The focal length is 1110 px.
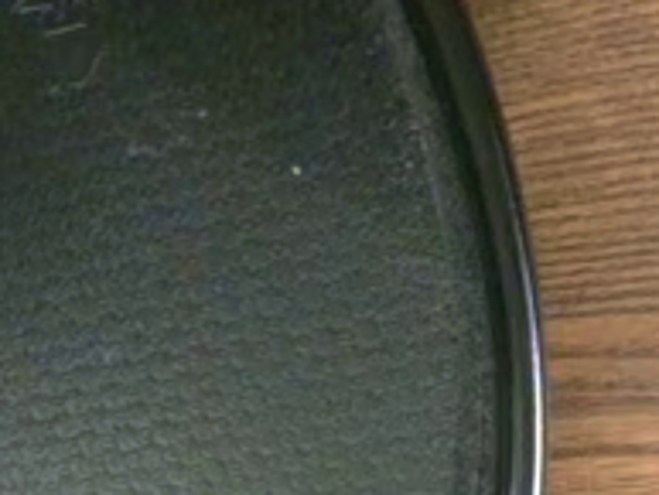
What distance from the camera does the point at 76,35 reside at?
0.221 meters

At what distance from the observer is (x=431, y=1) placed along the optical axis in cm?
18.7

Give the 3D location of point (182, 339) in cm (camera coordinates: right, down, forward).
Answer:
(-2.8, 1.9, 23.1)

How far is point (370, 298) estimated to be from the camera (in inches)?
8.31

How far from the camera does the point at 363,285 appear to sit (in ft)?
0.692

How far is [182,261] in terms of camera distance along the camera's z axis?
0.226 m

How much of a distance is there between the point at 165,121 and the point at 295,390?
0.056 metres

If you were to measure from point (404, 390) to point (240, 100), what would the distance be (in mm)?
61

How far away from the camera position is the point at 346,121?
0.668ft

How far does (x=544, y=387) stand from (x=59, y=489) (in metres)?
0.115

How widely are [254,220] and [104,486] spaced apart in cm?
7.4

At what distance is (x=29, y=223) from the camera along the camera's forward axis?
0.780 ft

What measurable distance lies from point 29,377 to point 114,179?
5.1cm

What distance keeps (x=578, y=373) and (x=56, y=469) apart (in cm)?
11.8

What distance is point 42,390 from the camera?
248 millimetres

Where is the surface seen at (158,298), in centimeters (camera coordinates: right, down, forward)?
(-3.2, 1.1, 23.0)

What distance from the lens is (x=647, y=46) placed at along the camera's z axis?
0.598 feet

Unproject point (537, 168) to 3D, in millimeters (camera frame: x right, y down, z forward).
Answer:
(37, -14, 196)
